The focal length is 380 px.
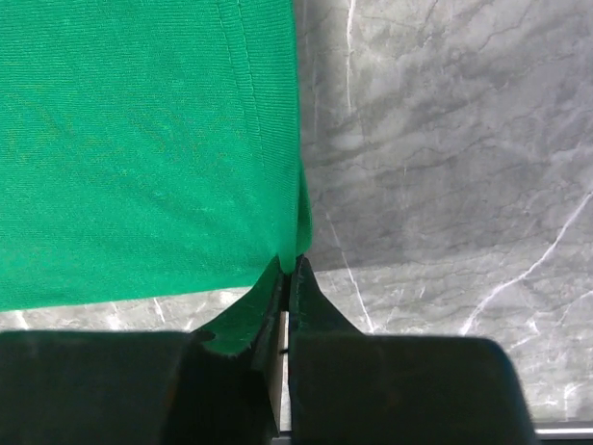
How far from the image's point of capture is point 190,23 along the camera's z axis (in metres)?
0.100

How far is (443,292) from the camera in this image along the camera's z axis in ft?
0.506

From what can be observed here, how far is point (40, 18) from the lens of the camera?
10.3 centimetres

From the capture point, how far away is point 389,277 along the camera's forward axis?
15.2 cm

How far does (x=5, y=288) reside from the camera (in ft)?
0.589

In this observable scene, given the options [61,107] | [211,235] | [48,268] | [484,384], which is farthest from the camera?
[48,268]

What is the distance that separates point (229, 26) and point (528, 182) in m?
0.102

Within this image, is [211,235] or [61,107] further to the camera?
[211,235]

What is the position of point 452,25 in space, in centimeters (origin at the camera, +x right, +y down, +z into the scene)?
(4.0, -5.0, 9.4)

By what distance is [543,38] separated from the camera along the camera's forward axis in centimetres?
9.4

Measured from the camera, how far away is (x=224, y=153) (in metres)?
0.123

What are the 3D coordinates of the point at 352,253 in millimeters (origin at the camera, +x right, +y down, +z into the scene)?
(22, 12, 146)

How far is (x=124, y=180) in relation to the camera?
0.134m

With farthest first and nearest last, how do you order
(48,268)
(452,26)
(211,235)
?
1. (48,268)
2. (211,235)
3. (452,26)

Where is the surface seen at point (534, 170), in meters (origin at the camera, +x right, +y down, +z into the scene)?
(0.075, -0.016, 0.116)

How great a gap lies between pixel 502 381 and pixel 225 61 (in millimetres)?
101

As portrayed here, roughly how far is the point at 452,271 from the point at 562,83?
0.074 metres

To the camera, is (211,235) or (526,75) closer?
(526,75)

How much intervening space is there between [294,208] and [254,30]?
5.6 centimetres

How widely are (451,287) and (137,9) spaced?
14.3 cm

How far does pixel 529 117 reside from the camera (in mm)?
106

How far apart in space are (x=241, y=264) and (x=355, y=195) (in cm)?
5.5
